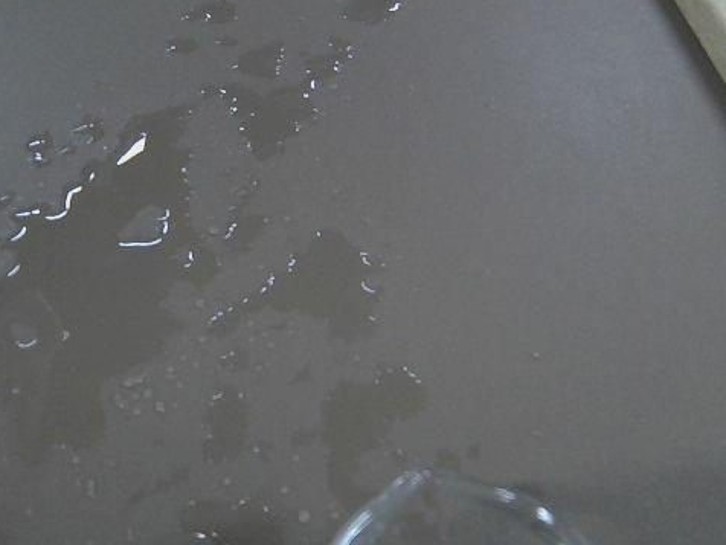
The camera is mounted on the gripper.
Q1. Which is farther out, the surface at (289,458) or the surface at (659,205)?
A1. the surface at (659,205)

